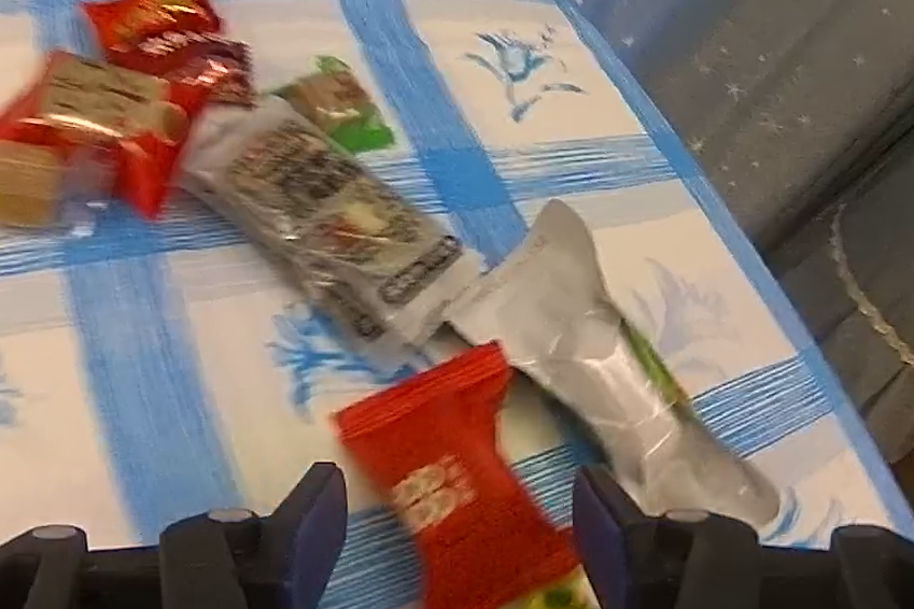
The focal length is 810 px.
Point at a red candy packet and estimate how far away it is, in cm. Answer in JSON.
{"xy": [423, 438], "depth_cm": 18.7}
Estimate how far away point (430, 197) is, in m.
0.26
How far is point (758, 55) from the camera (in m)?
1.06
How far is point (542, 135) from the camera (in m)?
0.31
